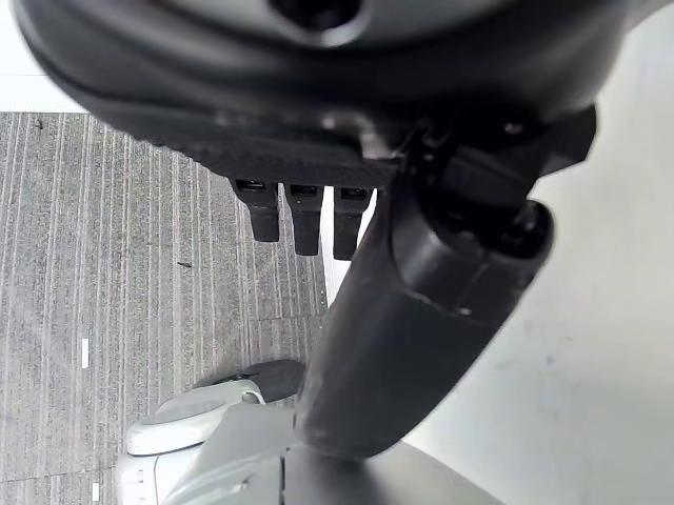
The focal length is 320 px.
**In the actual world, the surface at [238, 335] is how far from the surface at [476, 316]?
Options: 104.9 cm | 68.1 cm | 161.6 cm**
68.1 cm

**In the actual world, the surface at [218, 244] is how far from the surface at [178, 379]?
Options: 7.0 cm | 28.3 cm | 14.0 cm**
28.3 cm

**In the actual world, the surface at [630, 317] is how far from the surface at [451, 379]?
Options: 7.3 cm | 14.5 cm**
7.3 cm

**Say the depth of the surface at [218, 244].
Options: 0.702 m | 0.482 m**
0.702 m

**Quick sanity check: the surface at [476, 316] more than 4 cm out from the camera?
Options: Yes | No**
Yes

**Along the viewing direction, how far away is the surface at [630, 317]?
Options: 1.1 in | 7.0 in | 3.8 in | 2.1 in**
3.8 in

